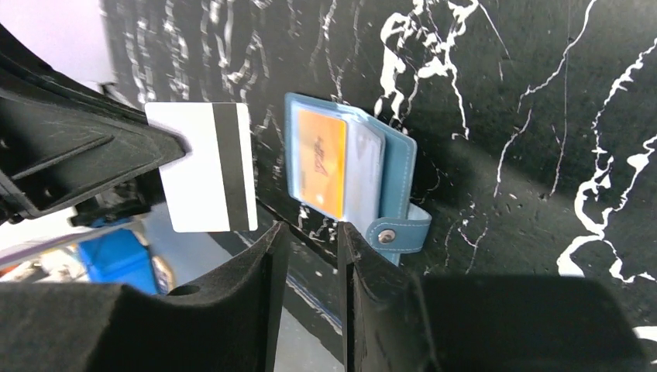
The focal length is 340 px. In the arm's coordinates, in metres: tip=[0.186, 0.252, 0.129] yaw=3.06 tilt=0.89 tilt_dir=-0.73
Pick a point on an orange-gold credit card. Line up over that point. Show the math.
Orange-gold credit card: pixel (322, 129)
Going straight down, the gripper lands at: (402, 185)
Gap right in the picture: about -0.092 m
Gap up in the picture: about 0.016 m
Picture right, in the arm's axes = (cos(yaw), sin(yaw)) = (cos(3.06), sin(3.06)) = (-0.997, 0.082)
Picture up, in the arm's axes = (-sin(yaw), cos(yaw)) = (-0.082, -0.997)
Move = gap right * picture right + gap up * picture up = -0.092 * (-0.997, 0.082) + 0.016 * (-0.082, -0.997) = (0.090, -0.023) m
New position = tip + move = (0.186, 0.252) + (0.090, -0.023) = (0.276, 0.229) m
Distance to move = sqrt(0.090^2 + (-0.023)^2) = 0.093 m
Already lined up (within 0.02 m)? 0.093 >= 0.02, so no
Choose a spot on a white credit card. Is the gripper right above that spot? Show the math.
White credit card: pixel (208, 185)
Going straight down, the gripper lands at: (402, 185)
Gap right in the picture: about -0.085 m
Gap up in the picture: about -0.001 m
Picture right, in the arm's axes = (cos(yaw), sin(yaw)) = (cos(3.06), sin(3.06)) = (-0.997, 0.082)
Picture up, in the arm's axes = (-sin(yaw), cos(yaw)) = (-0.082, -0.997)
Move = gap right * picture right + gap up * picture up = -0.085 * (-0.997, 0.082) + (-0.001) * (-0.082, -0.997) = (0.085, -0.006) m
New position = tip + move = (0.186, 0.252) + (0.085, -0.006) = (0.271, 0.246) m
Distance to move = sqrt(0.085^2 + (-0.006)^2) = 0.085 m
Lined up (within 0.02 m)? 0.085 >= 0.02, so no
